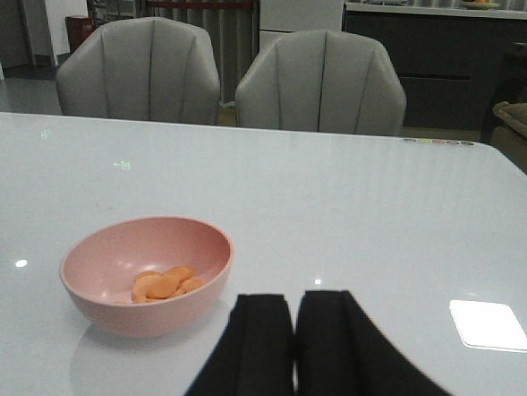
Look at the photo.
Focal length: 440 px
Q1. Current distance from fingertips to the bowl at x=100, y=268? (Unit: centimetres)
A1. 30 cm

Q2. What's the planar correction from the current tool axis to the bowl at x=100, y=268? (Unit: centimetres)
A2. left: 16 cm, down: 11 cm

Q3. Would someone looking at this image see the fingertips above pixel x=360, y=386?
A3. yes

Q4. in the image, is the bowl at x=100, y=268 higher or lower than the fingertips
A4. higher

